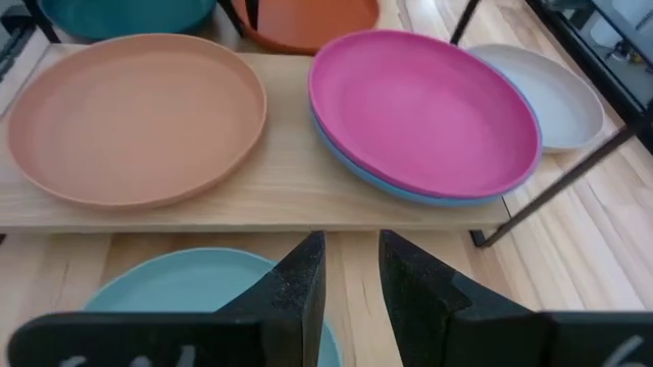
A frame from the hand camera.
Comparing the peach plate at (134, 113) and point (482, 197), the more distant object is the peach plate at (134, 113).
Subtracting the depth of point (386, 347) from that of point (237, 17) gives 15.1 cm.
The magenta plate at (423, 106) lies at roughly 30.2 cm from the camera.
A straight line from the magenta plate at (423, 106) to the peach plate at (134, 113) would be 24.9 cm long.
